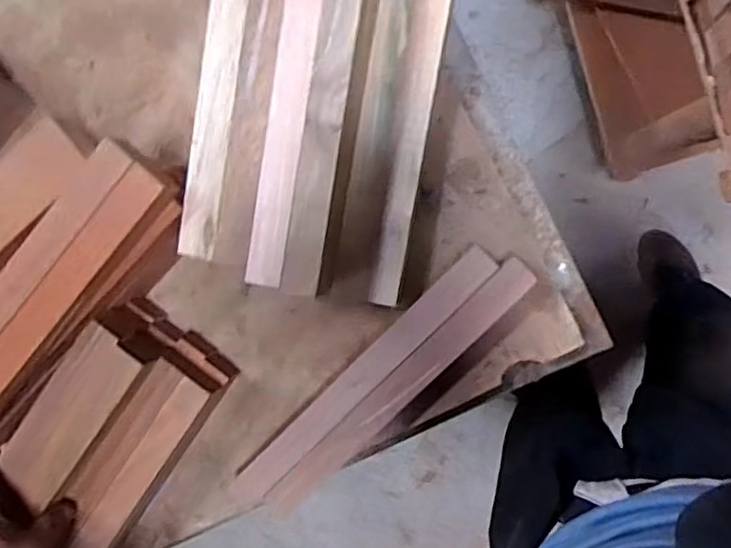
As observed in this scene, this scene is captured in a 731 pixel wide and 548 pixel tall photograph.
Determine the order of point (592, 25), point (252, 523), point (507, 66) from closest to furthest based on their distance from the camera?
point (592, 25) < point (507, 66) < point (252, 523)

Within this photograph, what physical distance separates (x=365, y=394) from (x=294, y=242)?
0.517 feet

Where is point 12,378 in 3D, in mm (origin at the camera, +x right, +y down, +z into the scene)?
(-287, 86, 547)

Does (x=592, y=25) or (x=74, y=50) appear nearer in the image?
(x=74, y=50)

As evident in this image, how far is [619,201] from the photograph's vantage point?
48.48 inches

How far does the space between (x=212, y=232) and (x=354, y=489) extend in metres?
0.985

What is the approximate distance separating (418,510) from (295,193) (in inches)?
41.05

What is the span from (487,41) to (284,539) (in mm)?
1121

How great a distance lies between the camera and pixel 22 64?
2.043 feet

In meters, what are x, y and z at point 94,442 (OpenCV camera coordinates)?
(-0.236, 0.148, 0.582)

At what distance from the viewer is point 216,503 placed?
0.646 metres

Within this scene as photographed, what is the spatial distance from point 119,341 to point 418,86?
1.093ft

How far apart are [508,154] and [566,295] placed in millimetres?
140

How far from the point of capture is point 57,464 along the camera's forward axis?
577 mm

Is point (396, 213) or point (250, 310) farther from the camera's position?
point (250, 310)

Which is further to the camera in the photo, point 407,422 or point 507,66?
point 507,66

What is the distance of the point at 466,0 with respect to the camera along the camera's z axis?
123.6 cm

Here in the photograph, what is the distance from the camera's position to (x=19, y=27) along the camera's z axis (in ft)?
2.062

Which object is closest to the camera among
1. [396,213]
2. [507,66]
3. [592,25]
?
[396,213]

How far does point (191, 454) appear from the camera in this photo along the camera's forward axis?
64.3 cm

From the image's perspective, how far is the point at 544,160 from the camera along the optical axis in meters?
1.237

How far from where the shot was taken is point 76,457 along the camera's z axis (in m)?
0.579

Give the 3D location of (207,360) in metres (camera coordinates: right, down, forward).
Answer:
(-0.145, 0.081, 0.608)
